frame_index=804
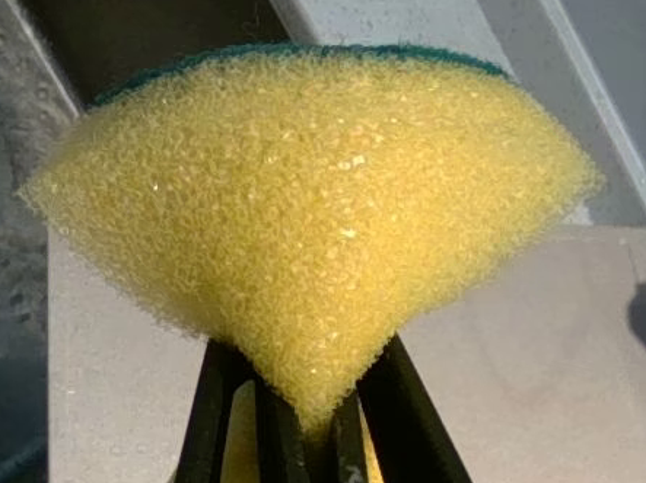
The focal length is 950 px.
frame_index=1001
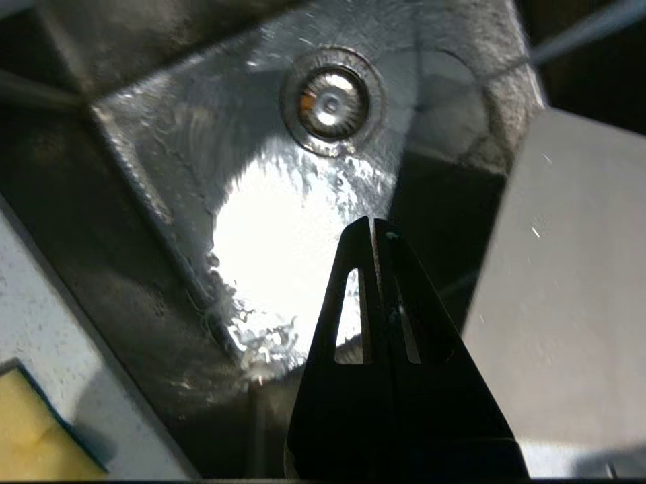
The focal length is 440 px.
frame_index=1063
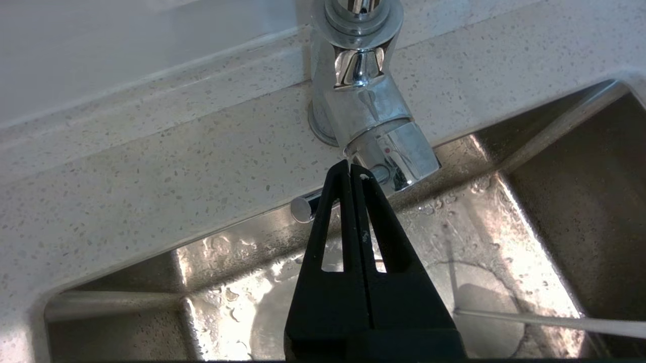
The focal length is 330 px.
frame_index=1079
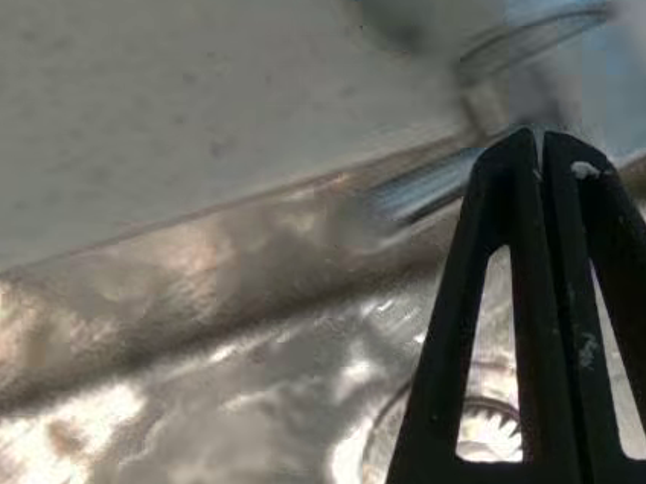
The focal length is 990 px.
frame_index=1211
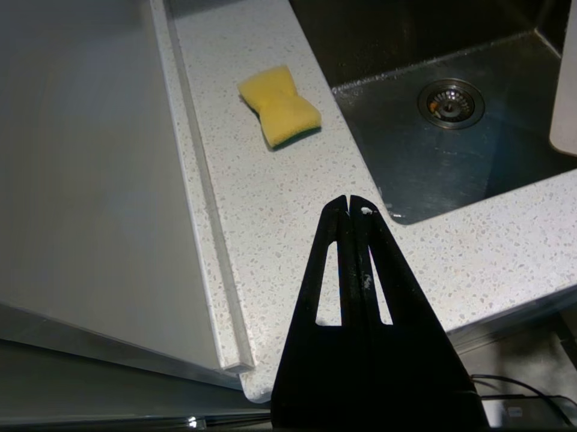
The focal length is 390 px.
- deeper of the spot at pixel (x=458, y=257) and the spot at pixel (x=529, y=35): the spot at pixel (x=529, y=35)
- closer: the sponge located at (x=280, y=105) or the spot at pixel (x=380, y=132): the sponge located at (x=280, y=105)
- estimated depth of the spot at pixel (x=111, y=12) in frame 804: 484mm
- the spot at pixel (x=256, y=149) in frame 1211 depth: 419mm
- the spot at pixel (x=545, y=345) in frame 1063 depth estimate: 405mm
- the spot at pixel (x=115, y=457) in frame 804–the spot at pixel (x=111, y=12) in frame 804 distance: 282mm
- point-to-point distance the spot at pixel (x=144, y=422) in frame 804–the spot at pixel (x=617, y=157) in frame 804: 343mm
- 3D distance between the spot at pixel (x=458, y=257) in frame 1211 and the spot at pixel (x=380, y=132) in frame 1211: 386mm
